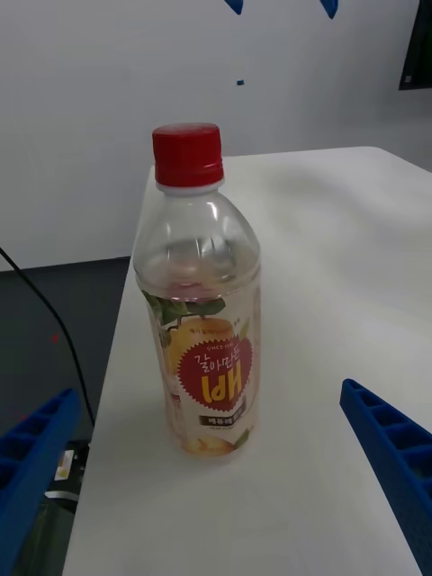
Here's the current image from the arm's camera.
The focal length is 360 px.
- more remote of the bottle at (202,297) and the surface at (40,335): surface at (40,335)
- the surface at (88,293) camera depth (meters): 1.787
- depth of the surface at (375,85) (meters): 1.691
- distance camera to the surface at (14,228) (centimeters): 183.9
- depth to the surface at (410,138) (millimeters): 1861
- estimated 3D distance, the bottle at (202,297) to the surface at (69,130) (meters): 1.760
